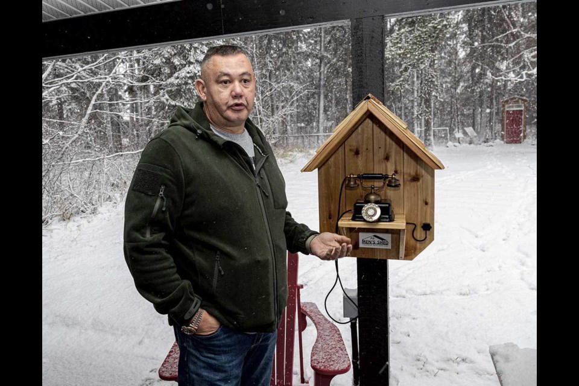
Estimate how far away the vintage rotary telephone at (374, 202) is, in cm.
192.1
